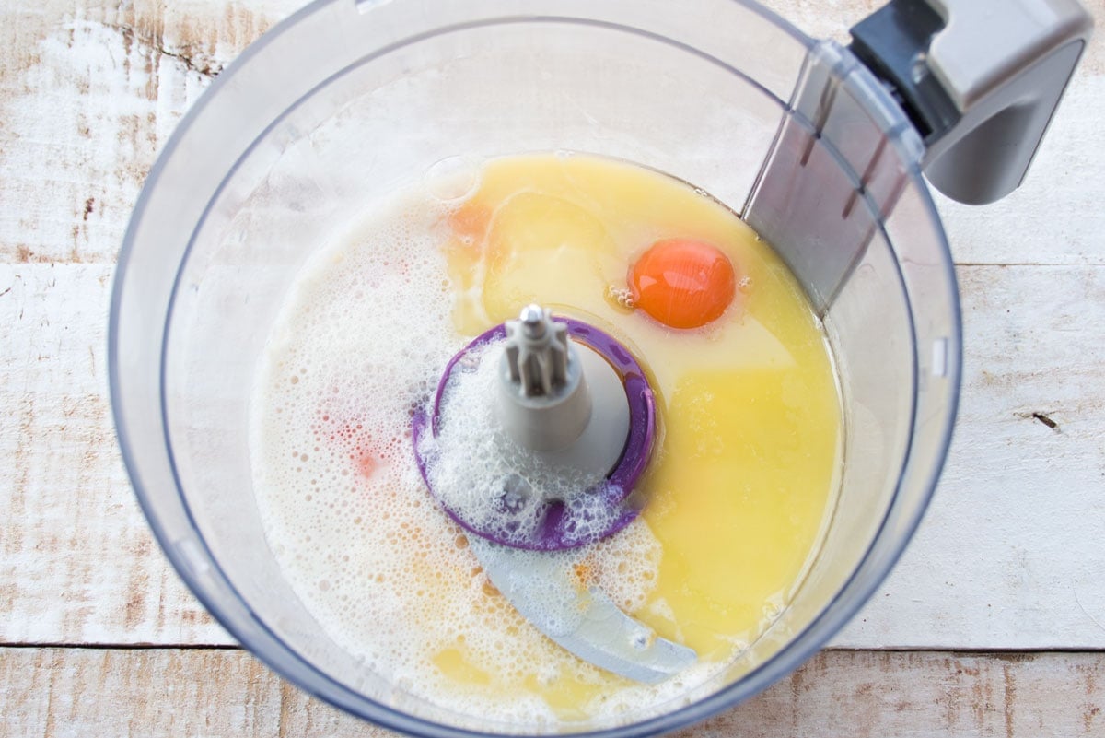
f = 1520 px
So how long's the metal blade?
a. 3.8 centimetres
b. 7.5 centimetres
-> b
Does the egg yolk at (683, 283) fit in 5 centimetres of space side to side?
a. No
b. Yes
-> b
Tell me how wide the metal blade is.
a. 17.6 centimetres
b. 2.0 centimetres
c. 8.5 centimetres
d. 4.1 centimetres
-> b
In terms of depth, which comes first from the camera: the egg yolk at (683, 283) or the central shaft?
a. the egg yolk
b. the central shaft
-> b
